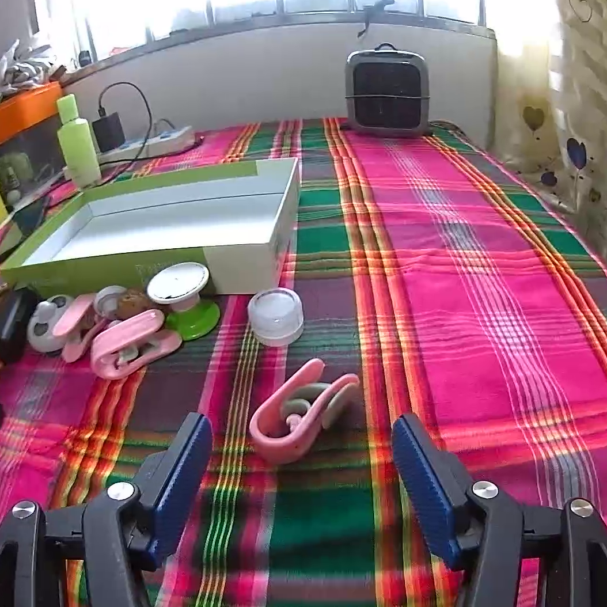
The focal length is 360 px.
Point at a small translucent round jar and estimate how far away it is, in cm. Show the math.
Position in the image: (276, 316)
Edge pixels: (273, 288), (278, 347)
Size in the image = √((278 − 273)² + (347 − 288)²) = 59 px
True size ≈ 3.1 cm
Depth = focal length × true size / size in the image = 360 × 3.1 / 59 = 18.9 cm
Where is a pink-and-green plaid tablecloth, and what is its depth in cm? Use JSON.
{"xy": [474, 302], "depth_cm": 19.0}
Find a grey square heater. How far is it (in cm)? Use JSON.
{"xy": [386, 93], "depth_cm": 39.5}
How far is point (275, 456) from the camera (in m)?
0.13
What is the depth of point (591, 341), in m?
0.16
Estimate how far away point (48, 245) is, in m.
0.28
